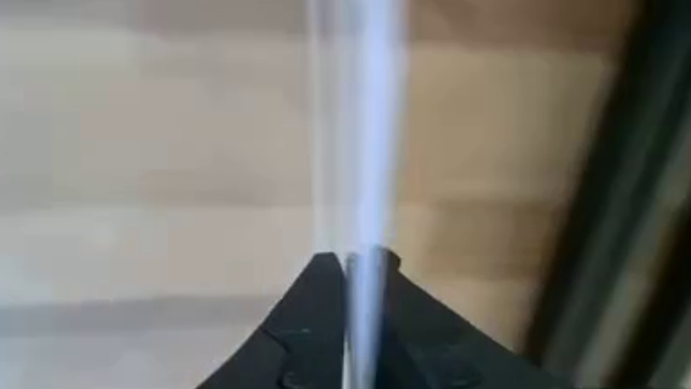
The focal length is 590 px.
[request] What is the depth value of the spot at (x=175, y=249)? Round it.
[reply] 8 inches.
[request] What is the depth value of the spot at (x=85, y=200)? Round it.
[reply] 7 inches.
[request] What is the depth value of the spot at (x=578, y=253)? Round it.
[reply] 9 inches.
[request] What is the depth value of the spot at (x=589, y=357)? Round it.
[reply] 9 inches.
